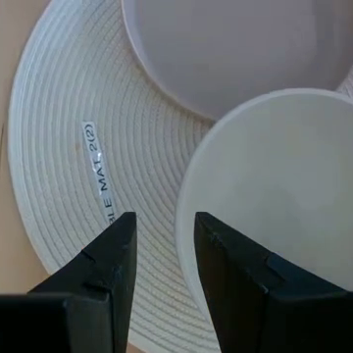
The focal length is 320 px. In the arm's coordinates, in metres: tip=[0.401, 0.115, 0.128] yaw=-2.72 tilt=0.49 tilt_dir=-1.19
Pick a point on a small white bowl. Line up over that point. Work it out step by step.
Small white bowl: pixel (305, 212)
Spot straight below the gripper: (154, 224)
Gap right in the image ~ 0.113 m
Gap up in the image ~ 0.008 m
Image right, in the arm's axes = (cos(yaw), sin(yaw)) = (cos(-2.72), sin(-2.72)) = (-0.912, -0.409)
Image up, in the arm's axes = (-sin(yaw), cos(yaw)) = (0.409, -0.912)
Move = gap right * image right + gap up * image up = 0.113 * (-0.912, -0.409) + 0.008 * (0.409, -0.912) = (-0.100, -0.054) m
Target = tip + move = (0.401, 0.115) + (-0.100, -0.054) = (0.301, 0.061) m
Distance to move = sqrt((-0.100)**2 + (-0.054)**2) = 0.114 m
Lined up to begin with (within 0.02 m)? 0.114 >= 0.02, so no
